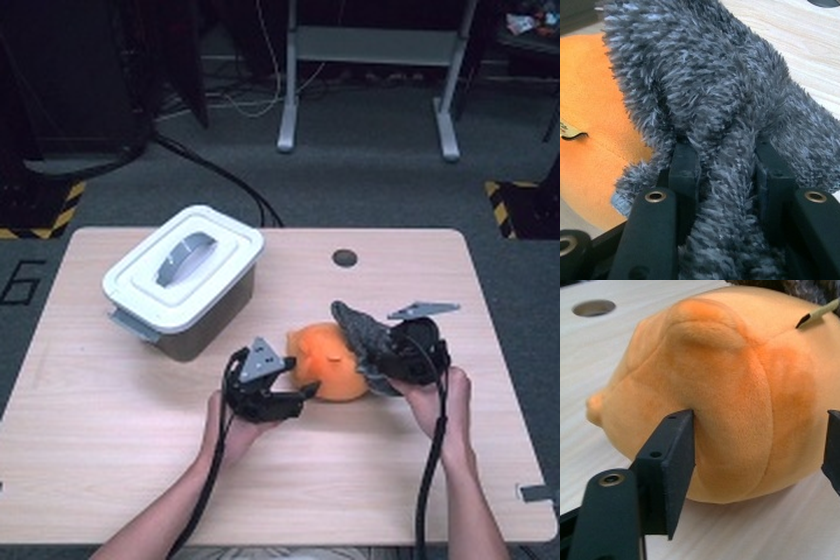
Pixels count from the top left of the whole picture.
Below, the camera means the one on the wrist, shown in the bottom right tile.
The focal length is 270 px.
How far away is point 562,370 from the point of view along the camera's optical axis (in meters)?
0.264

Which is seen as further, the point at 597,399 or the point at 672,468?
the point at 597,399

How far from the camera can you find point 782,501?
0.535 ft

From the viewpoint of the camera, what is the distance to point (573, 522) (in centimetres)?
6.6

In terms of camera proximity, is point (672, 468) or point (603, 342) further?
point (603, 342)

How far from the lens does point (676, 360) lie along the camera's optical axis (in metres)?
0.115

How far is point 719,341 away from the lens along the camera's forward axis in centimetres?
10.6

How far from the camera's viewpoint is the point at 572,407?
22.9 cm

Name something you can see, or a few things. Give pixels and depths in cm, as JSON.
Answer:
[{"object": "plush", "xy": [735, 392], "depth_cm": 10.9}]

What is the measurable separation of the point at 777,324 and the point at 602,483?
0.090 metres

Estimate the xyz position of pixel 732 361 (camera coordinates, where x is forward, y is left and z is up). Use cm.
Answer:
(10.8, -1.3, 2.3)

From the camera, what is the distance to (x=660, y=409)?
4.36 inches

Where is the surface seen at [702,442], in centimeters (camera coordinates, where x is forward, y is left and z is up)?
(10.3, -0.2, -0.8)

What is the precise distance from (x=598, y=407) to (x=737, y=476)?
0.086m

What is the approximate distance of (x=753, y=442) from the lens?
0.112 m

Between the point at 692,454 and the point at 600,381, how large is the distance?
176 millimetres

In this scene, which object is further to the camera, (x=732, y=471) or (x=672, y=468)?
(x=732, y=471)

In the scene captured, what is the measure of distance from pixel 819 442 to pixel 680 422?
5.9 centimetres
